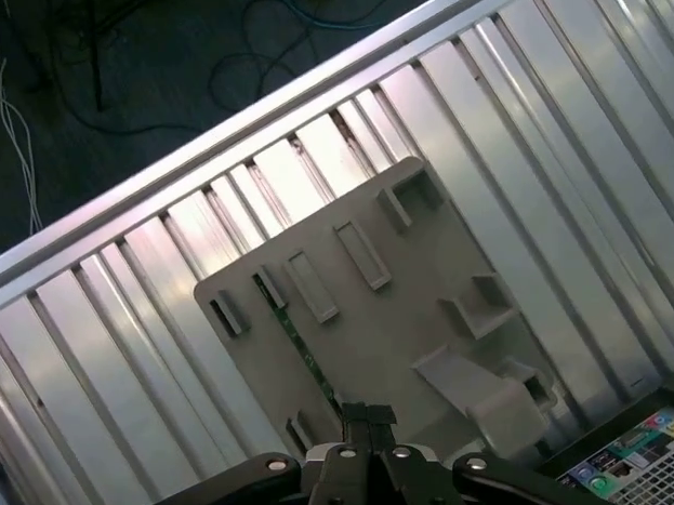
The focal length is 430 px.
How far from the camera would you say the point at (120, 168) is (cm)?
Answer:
115 cm
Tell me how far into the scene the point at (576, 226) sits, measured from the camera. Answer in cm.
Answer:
35 cm
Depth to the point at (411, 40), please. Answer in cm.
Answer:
36 cm
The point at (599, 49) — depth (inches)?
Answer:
14 in
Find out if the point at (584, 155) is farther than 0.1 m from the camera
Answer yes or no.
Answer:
yes
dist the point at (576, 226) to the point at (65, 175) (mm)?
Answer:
1236 mm
